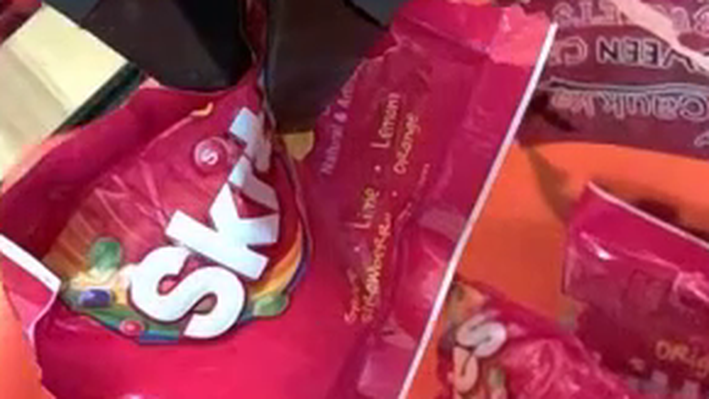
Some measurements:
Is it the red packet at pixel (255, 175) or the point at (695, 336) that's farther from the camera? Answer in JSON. {"answer": "point at (695, 336)"}
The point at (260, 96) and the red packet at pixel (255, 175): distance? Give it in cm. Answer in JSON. {"answer_cm": 1.0}
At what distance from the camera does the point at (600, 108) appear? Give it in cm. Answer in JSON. {"answer_cm": 15.5}
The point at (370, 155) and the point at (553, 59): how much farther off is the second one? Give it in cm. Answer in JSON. {"answer_cm": 3.5}
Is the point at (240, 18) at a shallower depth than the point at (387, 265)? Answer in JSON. {"answer": true}
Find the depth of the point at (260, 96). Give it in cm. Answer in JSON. {"answer_cm": 9.9}
